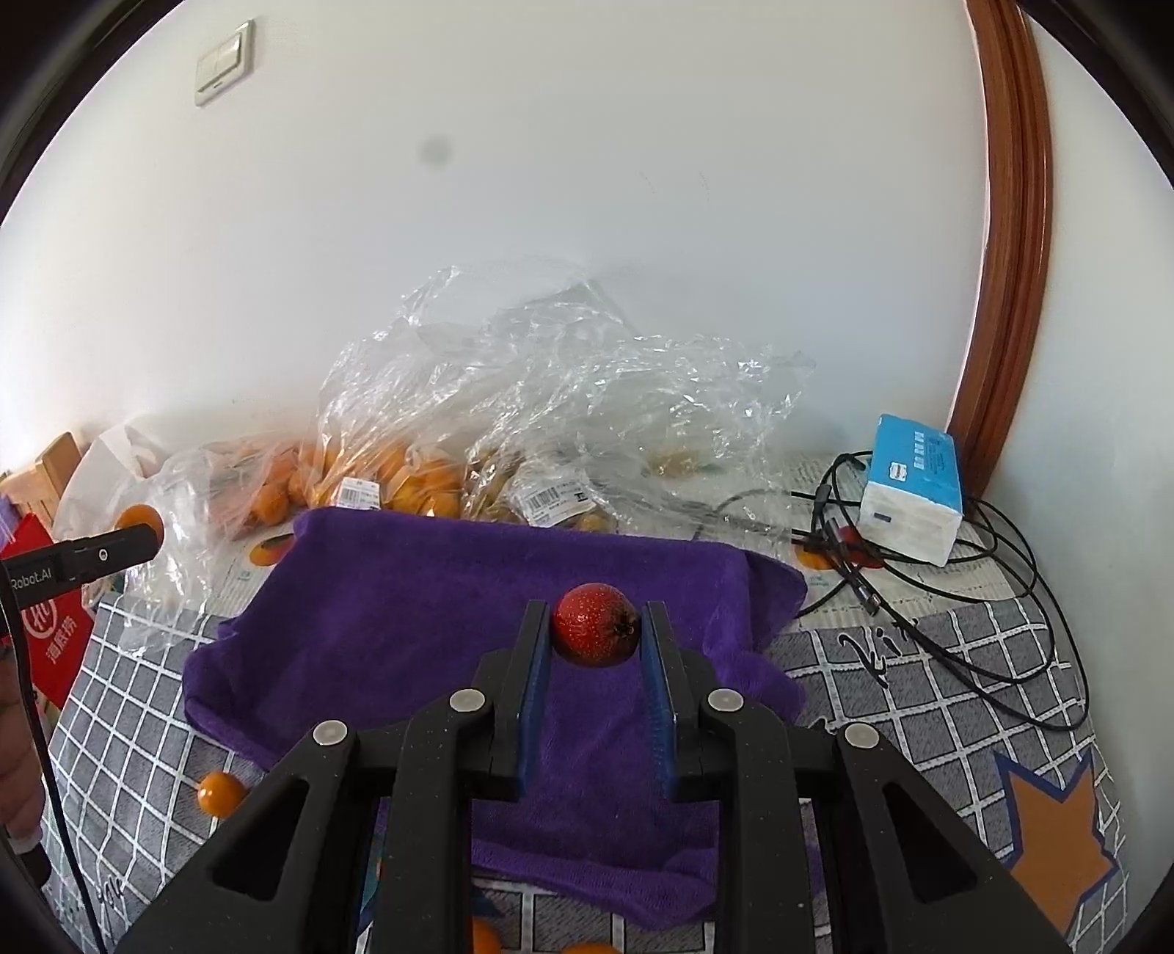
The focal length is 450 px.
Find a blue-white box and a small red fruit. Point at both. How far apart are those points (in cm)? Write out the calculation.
Blue-white box: at (910, 505), depth ≈ 28.5 cm
Small red fruit: at (596, 624), depth ≈ 10.7 cm
Difference across the image ≈ 24.1 cm
Depth difference = 28.5 - 10.7 = 17.8 cm
Straight-line distance = sqrt(difference across the image^2 + depth difference^2) = sqrt(24.1^2 + 17.8^2) = 30.0 cm
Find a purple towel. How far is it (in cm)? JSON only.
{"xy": [376, 617], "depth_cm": 28.4}
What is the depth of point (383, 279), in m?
0.348
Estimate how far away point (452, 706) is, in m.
0.071
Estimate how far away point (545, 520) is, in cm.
32.5
